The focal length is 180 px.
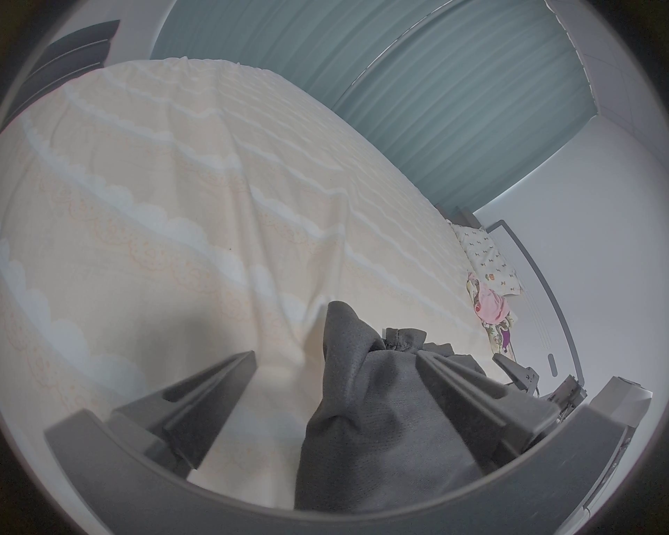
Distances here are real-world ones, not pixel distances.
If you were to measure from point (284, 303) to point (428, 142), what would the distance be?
164.8cm

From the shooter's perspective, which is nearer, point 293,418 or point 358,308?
point 293,418

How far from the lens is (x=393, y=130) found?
3.652 ft

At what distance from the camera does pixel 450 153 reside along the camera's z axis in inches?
46.49

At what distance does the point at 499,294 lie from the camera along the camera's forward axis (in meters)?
0.916

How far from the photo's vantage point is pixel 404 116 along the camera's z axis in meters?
1.025

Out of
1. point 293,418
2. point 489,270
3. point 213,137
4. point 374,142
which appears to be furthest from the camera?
point 374,142

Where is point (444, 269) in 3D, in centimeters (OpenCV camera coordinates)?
(29.3, 0.3, 43.5)

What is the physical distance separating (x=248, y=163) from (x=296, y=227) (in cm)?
8.3

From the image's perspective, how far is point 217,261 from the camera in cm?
9.1

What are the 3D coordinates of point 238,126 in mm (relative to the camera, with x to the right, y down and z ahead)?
(-117, -174, 171)

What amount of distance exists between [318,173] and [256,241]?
0.530 feet

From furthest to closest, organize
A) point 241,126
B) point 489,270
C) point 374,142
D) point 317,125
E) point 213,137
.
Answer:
1. point 374,142
2. point 489,270
3. point 317,125
4. point 241,126
5. point 213,137

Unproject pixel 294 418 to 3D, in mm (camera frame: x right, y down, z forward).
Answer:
(-20, 75, 73)

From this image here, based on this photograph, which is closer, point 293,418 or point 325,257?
point 293,418

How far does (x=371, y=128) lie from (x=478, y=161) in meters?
0.994

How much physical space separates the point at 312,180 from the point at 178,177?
147 mm

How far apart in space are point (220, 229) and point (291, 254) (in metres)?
0.051

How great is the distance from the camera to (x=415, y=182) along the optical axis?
4.720 ft

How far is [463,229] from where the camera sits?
1274 mm

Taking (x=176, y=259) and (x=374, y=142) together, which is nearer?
(x=176, y=259)

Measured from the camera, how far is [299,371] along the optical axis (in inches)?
3.49

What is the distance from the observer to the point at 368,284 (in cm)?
17.5
